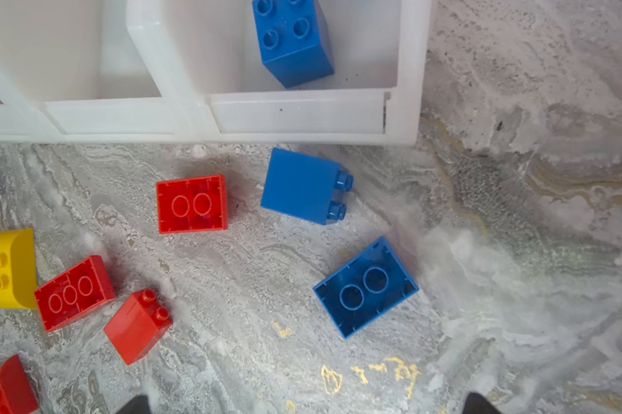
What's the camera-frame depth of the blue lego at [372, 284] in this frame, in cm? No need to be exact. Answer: Roughly 18 centimetres
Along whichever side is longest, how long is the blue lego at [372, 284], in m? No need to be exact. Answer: Roughly 0.05 metres
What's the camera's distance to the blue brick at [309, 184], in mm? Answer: Roughly 178 millimetres
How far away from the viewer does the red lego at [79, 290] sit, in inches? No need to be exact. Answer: Roughly 10 inches
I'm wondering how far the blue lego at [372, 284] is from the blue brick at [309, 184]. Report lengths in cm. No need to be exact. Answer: Roughly 6 centimetres
